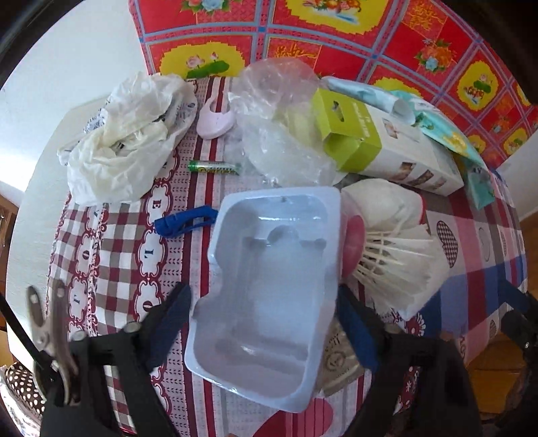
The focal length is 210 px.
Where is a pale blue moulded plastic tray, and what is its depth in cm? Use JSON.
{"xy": [269, 289], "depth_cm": 12.6}
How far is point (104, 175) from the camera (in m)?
0.12
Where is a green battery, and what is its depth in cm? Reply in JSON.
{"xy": [214, 167], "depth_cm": 16.0}
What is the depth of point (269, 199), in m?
0.12
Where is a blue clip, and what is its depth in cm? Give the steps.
Pixel: (187, 222)
Endpoints: (183, 210), (189, 231)
Size in the image = √((189 − 183)² + (231 − 210)²) = 22 px
Real size ≈ 1.6 cm
Depth = focal length × real size ÷ size in the image = 210 × 1.6 ÷ 22 = 15.3 cm
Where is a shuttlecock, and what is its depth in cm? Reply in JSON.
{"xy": [397, 259], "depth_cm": 10.7}
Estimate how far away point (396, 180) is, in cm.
16.4
